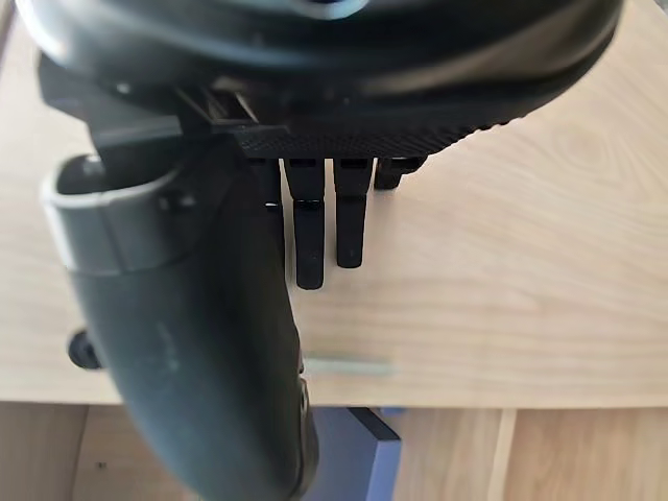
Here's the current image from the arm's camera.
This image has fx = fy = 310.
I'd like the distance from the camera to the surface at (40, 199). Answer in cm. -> 13.9 centimetres
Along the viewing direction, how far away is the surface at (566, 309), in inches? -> 10.5 inches
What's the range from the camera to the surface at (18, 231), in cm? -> 13.6 centimetres
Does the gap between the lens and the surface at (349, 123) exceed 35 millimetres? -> yep
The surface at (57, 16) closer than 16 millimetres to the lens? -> nope
